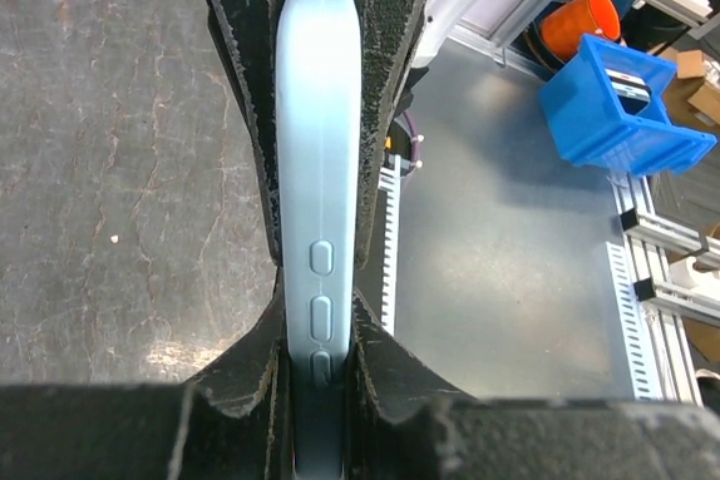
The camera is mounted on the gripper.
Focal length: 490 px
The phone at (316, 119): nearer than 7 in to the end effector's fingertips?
yes
